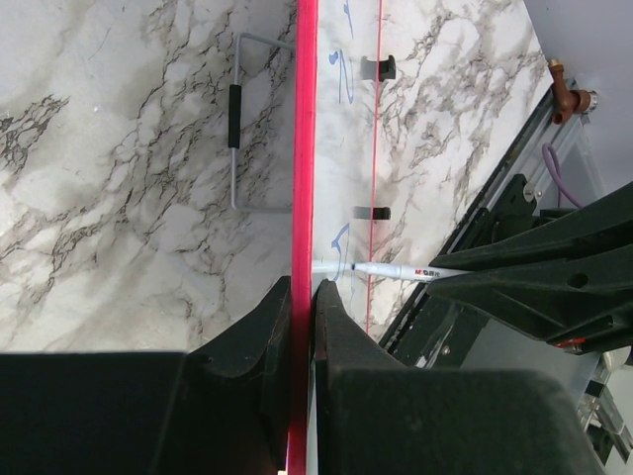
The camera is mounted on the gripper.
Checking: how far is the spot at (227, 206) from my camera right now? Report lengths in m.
Approximately 0.341 metres
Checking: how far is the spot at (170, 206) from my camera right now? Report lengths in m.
Approximately 0.314 metres
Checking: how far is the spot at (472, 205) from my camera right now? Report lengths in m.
Approximately 0.528 metres
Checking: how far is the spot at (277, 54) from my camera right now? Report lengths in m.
Approximately 0.353 metres
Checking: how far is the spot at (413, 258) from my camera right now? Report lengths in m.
Approximately 0.474 metres
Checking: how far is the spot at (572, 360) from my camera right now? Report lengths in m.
Approximately 0.731 metres
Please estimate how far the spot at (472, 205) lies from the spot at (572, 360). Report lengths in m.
Approximately 0.439 metres
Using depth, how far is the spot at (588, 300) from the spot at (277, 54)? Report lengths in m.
Approximately 0.310 metres
